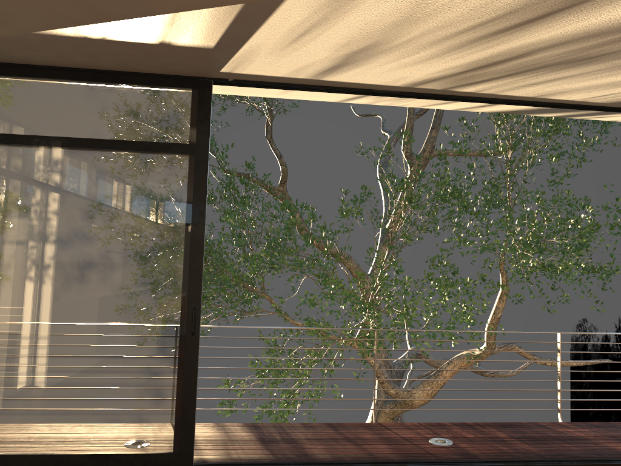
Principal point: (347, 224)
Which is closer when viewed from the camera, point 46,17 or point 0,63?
point 46,17

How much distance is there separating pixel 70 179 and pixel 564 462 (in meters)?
3.75

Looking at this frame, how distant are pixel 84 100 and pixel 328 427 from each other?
297 centimetres

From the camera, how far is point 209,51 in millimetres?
2801

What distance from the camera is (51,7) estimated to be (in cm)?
228

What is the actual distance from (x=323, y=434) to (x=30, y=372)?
2063mm

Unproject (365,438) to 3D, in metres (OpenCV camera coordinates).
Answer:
(0.13, 1.60, 4.01)

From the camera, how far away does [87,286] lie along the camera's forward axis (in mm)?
3328

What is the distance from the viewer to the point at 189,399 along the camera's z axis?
3.34 m

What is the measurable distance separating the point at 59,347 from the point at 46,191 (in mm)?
970

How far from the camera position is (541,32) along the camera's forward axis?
218 cm

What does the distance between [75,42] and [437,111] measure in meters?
9.92

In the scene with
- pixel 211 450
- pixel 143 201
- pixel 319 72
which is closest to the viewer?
pixel 319 72

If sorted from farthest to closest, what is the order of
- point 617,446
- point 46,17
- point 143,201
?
point 617,446, point 143,201, point 46,17

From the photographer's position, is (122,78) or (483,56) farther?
(122,78)

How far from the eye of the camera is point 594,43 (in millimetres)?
2291

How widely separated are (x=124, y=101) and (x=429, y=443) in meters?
3.19

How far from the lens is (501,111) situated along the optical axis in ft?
14.5

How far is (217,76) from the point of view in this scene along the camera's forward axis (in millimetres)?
3449

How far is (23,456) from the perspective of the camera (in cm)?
320

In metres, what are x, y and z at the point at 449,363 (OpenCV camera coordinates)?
(2.13, 2.89, 11.22)

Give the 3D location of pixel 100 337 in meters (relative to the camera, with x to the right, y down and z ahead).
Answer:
(-1.53, 0.70, 3.31)

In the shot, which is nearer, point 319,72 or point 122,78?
point 319,72
